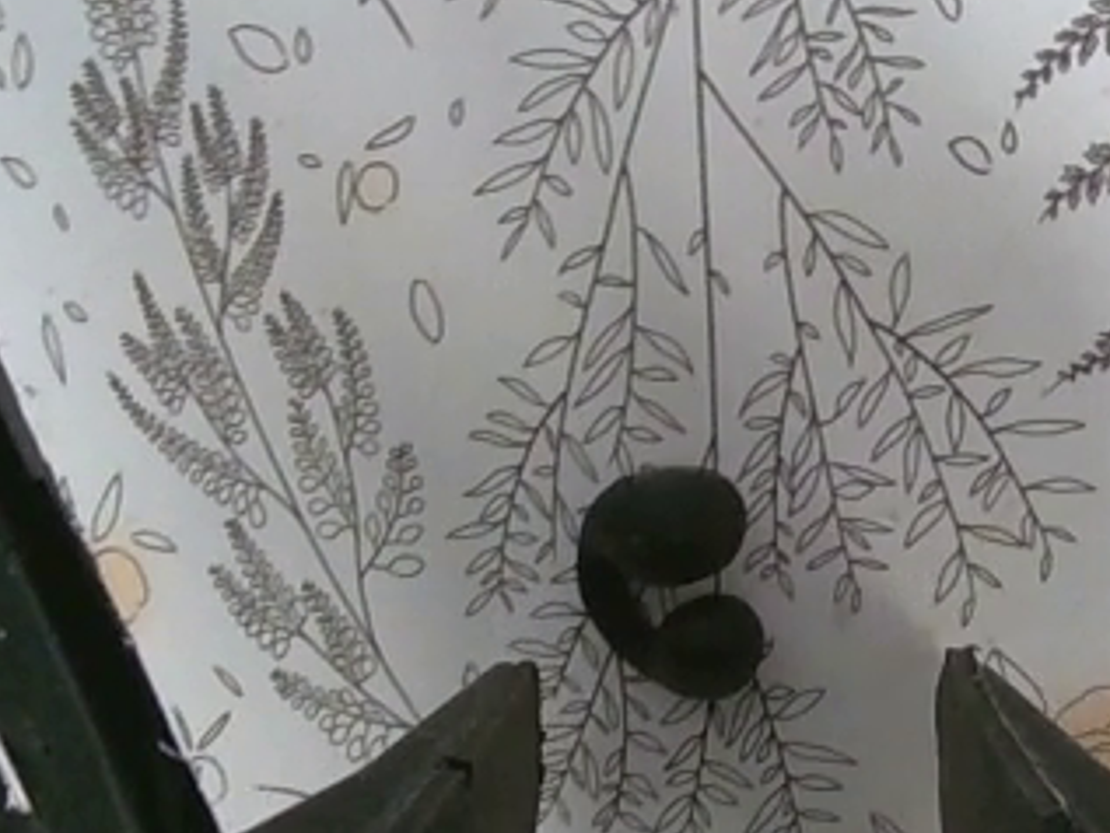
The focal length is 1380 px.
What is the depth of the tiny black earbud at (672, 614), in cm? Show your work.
Actual size: about 2.7 cm
Edges: (651, 470), (684, 695)
Apparent size = sqrt((684 - 651)^2 + (695 - 470)^2) = 227 px
Depth = focal length * actual size / apparent size = 1380 * 2.7 / 227 = 16.4 cm
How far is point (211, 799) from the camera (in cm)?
18.8
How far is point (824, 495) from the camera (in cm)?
15.9
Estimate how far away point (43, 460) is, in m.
0.197
